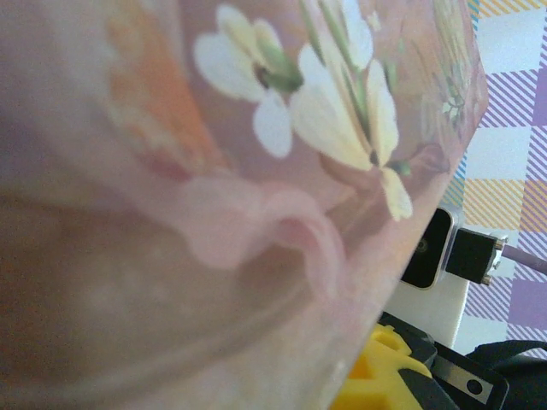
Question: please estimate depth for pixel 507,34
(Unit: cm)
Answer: 53.5 cm

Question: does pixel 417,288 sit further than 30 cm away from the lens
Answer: No

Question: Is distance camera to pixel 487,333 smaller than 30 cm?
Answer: No

